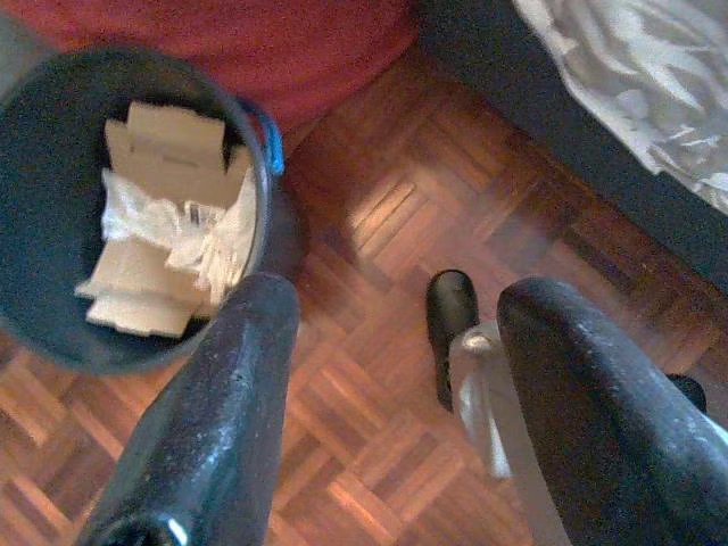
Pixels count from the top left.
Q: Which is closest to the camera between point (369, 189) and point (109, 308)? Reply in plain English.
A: That's point (109, 308).
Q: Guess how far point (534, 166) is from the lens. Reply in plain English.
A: Estimated at 63.0 centimeters.
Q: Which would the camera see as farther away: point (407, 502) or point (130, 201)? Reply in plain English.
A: Point (407, 502) lies farther out.
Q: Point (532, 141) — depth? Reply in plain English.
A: I'd say 62.7 centimeters.
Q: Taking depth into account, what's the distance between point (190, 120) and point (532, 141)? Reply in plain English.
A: Roughly 44.3 centimeters in a straight line.
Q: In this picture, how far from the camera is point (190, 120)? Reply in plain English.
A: It's about 45.5 centimeters away.
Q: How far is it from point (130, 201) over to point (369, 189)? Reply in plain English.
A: Roughly 30.5 centimeters in a straight line.
